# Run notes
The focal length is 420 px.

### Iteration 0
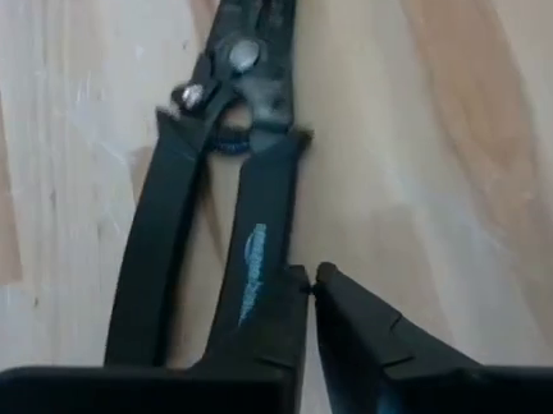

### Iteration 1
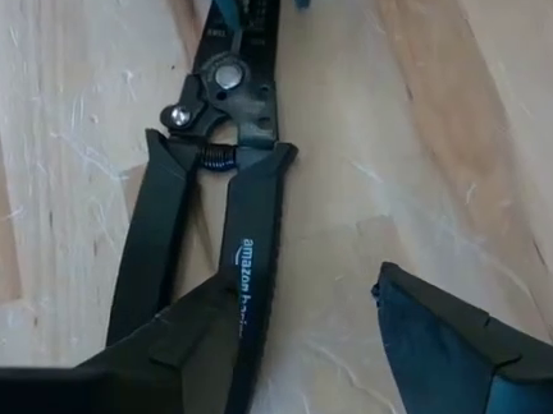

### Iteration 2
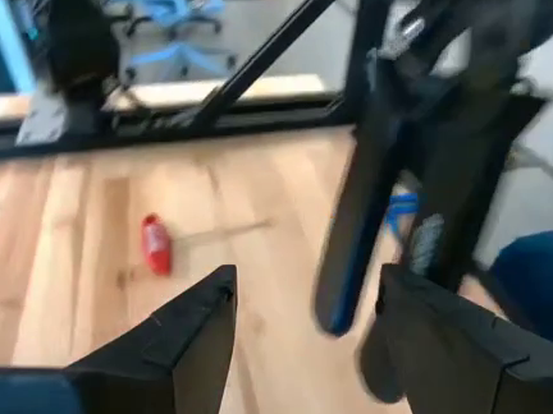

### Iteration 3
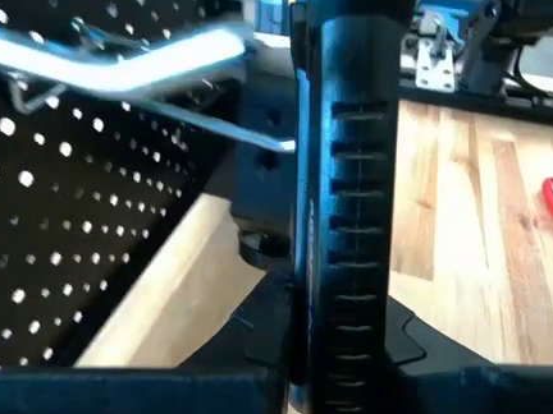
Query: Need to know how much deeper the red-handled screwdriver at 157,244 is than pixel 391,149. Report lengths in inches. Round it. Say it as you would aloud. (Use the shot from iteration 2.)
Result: Eleven inches
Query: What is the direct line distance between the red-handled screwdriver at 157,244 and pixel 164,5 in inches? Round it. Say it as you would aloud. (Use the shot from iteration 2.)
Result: Eighty-six inches
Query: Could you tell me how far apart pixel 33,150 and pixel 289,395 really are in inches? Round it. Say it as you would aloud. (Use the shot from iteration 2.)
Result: Seventeen inches
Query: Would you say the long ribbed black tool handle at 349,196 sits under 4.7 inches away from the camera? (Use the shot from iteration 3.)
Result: Yes
